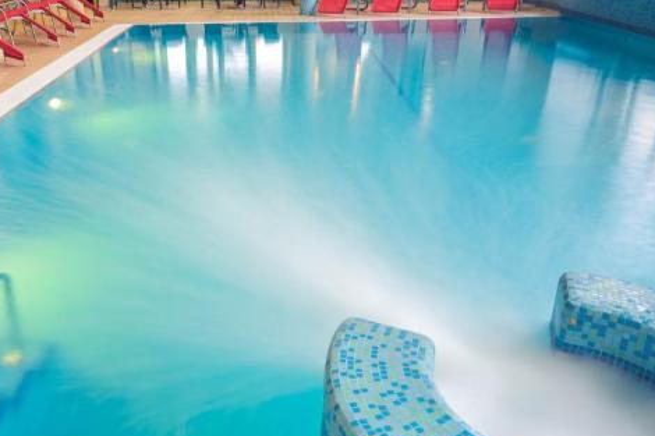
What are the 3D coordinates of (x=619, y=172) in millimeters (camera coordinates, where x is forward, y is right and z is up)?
(4985, 2005, 312)

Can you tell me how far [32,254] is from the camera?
353 centimetres

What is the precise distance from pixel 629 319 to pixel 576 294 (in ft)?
0.67

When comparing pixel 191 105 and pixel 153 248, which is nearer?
pixel 153 248

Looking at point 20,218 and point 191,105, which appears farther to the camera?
point 191,105

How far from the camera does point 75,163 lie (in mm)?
4895

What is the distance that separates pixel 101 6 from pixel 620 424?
1447cm

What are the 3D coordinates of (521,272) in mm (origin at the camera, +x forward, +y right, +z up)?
(3564, 969, -282)

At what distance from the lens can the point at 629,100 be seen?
6917mm

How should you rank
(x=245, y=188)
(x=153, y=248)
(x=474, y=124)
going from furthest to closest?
(x=474, y=124) → (x=245, y=188) → (x=153, y=248)

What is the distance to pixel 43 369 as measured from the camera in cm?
259

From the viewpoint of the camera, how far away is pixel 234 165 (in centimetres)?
502

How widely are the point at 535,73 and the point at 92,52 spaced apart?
5.75m

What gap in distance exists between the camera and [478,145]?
552 cm

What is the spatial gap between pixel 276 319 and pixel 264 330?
11cm

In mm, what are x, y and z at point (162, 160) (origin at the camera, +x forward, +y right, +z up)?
(5039, -1270, 430)

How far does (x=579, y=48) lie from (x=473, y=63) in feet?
6.87

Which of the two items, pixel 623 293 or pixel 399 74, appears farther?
pixel 399 74

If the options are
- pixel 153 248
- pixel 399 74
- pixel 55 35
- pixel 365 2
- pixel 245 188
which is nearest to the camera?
pixel 153 248

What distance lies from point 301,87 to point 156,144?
235 centimetres

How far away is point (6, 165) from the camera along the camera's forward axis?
477 cm

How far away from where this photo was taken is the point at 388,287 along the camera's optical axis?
3.37 m

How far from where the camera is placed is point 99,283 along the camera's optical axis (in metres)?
3.28
